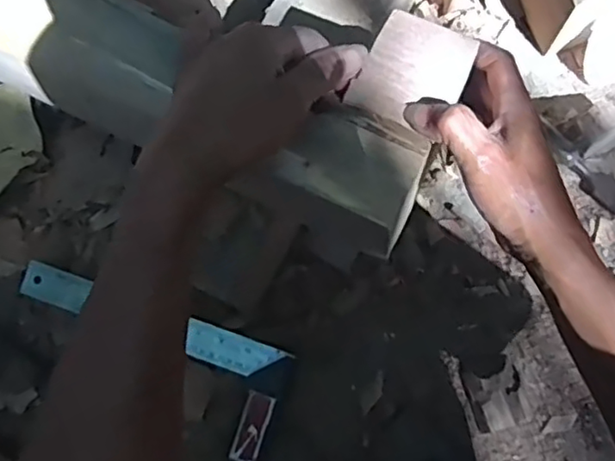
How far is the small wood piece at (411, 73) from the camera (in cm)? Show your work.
Edge pixels: (452, 30), (395, 133)
True span ≈ 7.4 cm
Span in the image = √((452 − 395)² + (133 − 30)²) = 118 px
Focal length ≈ 620 px
Depth = focal length × true span / span in the image = 620 × 7.4 / 118 = 38.9 cm
